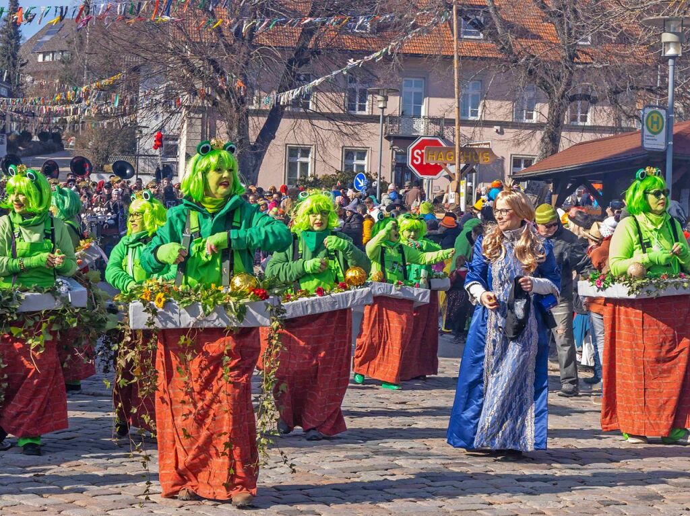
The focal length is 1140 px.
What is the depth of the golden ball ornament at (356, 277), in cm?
867.2
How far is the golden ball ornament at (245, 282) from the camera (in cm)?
574.6
